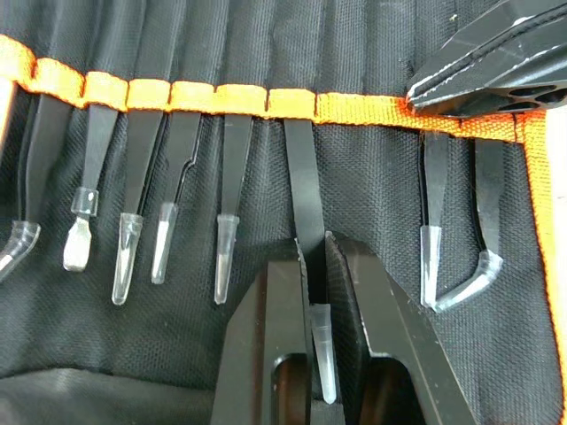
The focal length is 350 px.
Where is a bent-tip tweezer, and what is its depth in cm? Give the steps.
Pixel: (236, 124)
Opposite edges: (225, 302), (238, 115)
Span in pixels = sqrt((238 - 225)^2 + (302 - 115)^2) = 187 px
Actual span: about 5.7 cm
Distance from the camera = focal length * actual span / span in pixels = 350 * 5.7 / 187 = 10.7 cm
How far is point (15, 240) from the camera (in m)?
0.097
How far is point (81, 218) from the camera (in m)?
0.099
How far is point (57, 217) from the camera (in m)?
0.100
